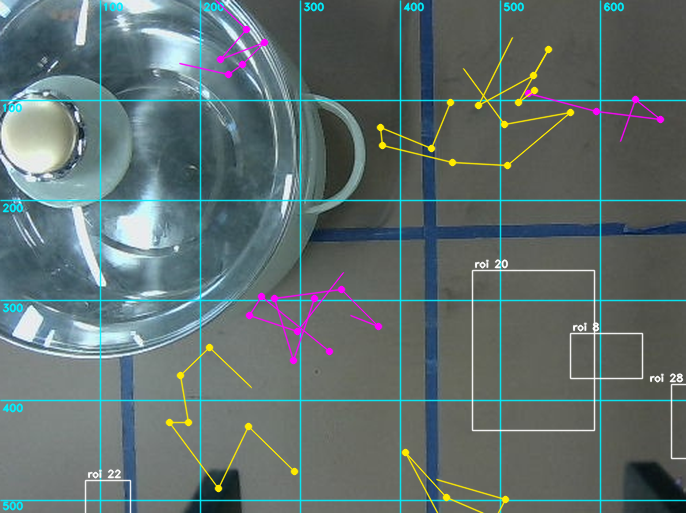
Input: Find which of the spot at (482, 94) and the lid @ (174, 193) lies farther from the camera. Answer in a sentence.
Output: Of the spot at (482, 94) and the lid @ (174, 193), the camera is farther from the spot at (482, 94).
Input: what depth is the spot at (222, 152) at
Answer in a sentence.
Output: The camera depth at the spot at (222, 152) is 15.8 in.
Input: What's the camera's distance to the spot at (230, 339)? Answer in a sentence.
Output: Measured from the camera, the spot at (230, 339) is 20.0 in away.
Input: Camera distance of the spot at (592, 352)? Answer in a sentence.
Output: The photo places the spot at (592, 352) at a depth of 19.2 in.
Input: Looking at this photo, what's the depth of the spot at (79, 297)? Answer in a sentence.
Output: The camera is separated from the spot at (79, 297) by 15.9 in.
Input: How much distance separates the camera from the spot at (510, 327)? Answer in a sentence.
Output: Relative to the camera, the spot at (510, 327) sits at a depth of 19.3 in.
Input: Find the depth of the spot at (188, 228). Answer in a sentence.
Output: Measured from the camera, the spot at (188, 228) is 15.9 in away.
